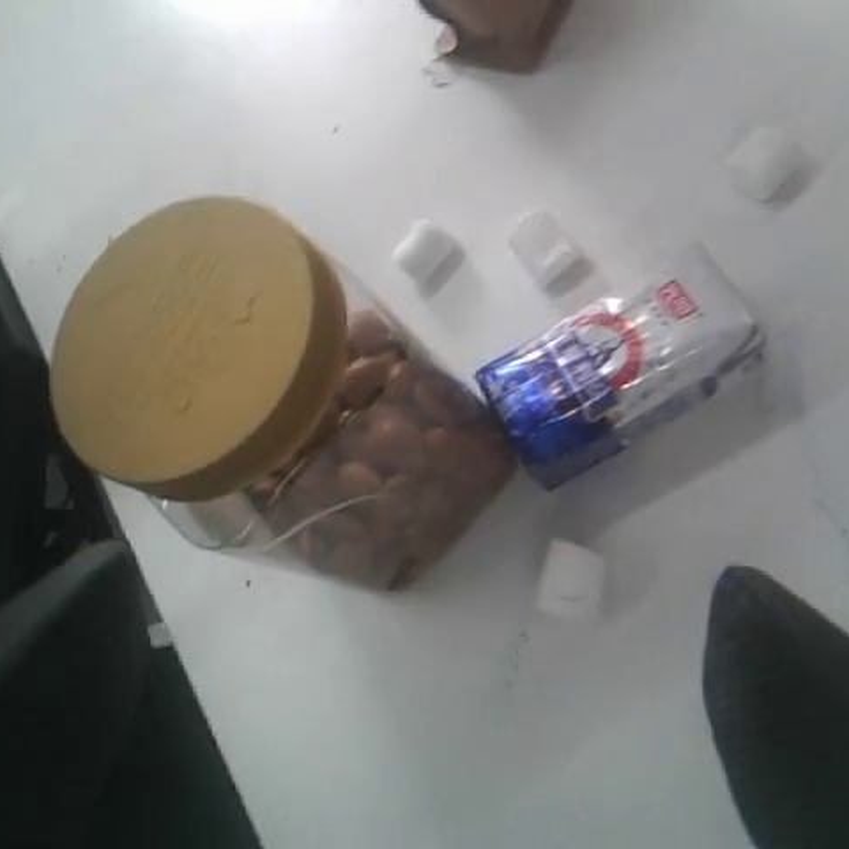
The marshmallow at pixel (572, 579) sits 0.22 m from the gripper's fingertips.
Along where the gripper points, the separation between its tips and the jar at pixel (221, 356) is 0.13 m.
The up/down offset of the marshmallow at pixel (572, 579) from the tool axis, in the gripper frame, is 0.11 m down.
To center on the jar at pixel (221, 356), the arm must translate left.
